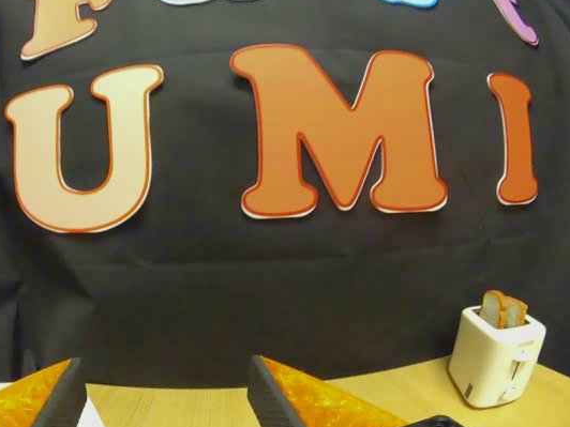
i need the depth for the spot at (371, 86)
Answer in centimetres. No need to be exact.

47 cm

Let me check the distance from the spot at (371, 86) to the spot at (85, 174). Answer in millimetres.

459 mm

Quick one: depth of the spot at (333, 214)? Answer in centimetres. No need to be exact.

48 cm

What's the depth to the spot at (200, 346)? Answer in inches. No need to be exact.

19 in

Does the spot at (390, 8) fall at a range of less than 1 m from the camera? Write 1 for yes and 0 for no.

1

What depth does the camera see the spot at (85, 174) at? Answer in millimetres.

450 mm

